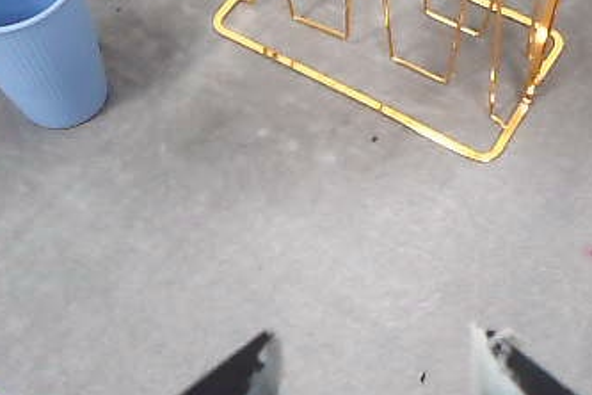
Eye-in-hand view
With 20 in more along my pointing direction, would I still be short of the light blue cup at pixel (9,2)?
No
Please state the horizontal and vertical adjustment that aligns the gripper's axis with the light blue cup at pixel (9,2).
9.1 in left, 0.2 in up
